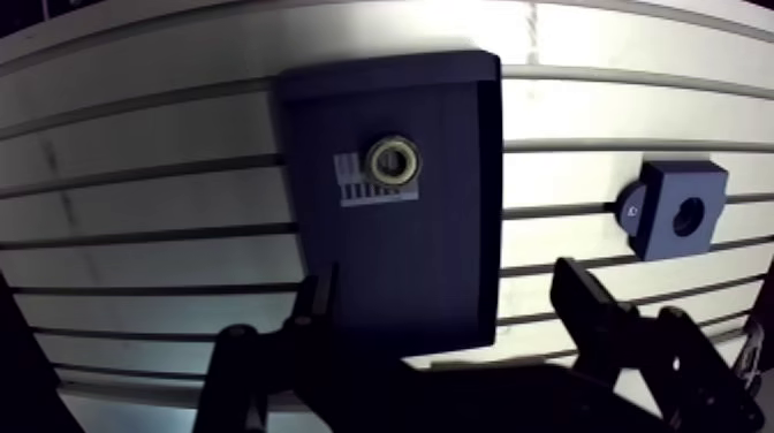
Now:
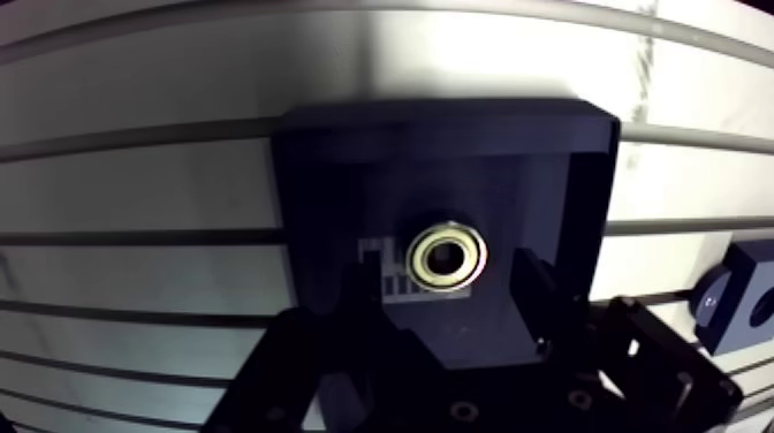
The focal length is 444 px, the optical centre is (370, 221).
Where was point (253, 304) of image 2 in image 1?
[262, 214]
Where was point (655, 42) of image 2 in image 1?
[538, 5]
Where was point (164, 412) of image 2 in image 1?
[190, 325]
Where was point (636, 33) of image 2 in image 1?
[522, 2]
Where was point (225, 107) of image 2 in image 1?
[241, 71]
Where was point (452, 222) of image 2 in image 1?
[395, 136]
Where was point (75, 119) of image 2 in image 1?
[135, 85]
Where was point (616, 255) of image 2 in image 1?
[534, 167]
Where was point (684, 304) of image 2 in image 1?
[610, 217]
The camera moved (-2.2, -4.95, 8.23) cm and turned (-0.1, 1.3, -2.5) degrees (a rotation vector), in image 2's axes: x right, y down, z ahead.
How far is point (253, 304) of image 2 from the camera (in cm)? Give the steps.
Match in image 1: (262, 214)
Lens distortion: small
Corrected for the turn = (262, 214) rotated by (0.1, -1.3, 2.5) degrees = (252, 208)
Disparity in y = 208 - 304 = -96 px
Pixels from centre = 208 - 221 = -13 px
Depth = (focal length * move down - pixels from centre * move ahead) / disparity = (444 * (-4.95) - (-13) * 8.23) / (-96) = (-2197.8 - (-106.99)) / (-96) = -2090.81 / (-96) = 21.8 cm
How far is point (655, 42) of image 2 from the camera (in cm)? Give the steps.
Match in image 1: (538, 5)
Lens distortion: too large to triangulate
Depth ≈ 15.3 cm
